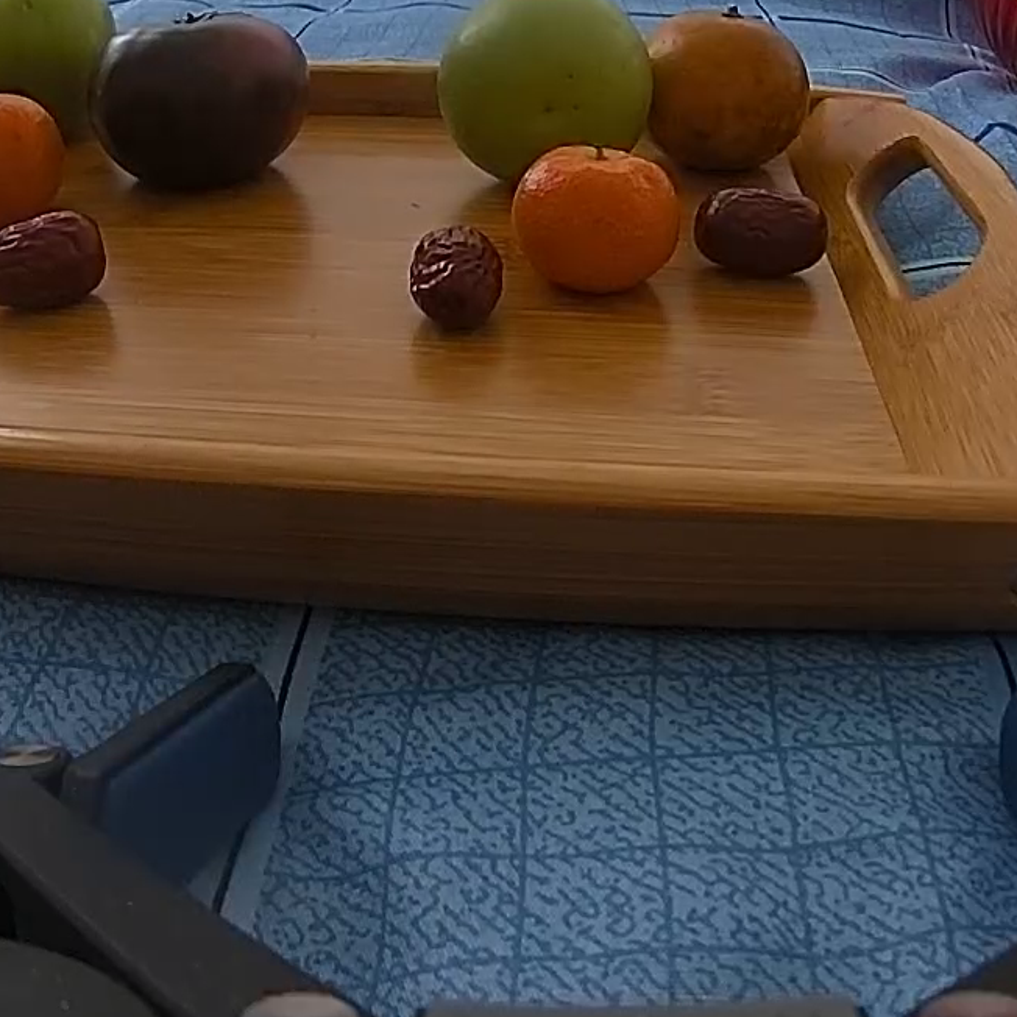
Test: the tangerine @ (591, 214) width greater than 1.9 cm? yes
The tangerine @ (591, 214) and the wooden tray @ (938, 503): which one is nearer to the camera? the wooden tray
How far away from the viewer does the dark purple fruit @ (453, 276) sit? 23.3 cm
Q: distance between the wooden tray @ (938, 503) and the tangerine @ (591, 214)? 11.3 cm
